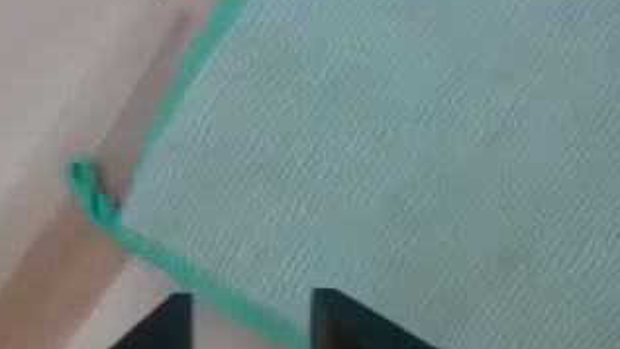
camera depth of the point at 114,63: 7.2 inches
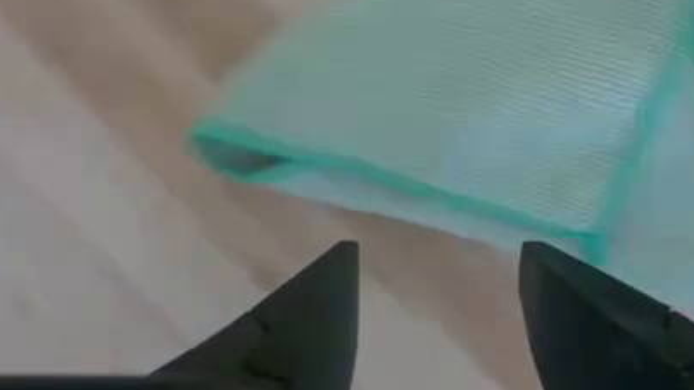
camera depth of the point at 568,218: 8.4 inches
